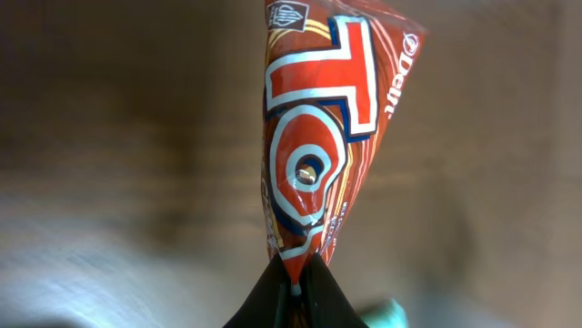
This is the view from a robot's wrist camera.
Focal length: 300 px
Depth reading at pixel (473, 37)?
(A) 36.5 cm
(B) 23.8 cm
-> (A)
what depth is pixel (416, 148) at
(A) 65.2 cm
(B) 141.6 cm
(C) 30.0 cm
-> (C)
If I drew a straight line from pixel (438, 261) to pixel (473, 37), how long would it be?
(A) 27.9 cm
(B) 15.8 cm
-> (A)
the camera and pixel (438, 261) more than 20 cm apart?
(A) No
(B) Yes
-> (B)
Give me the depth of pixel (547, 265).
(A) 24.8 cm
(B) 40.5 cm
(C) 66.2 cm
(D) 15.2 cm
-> (C)
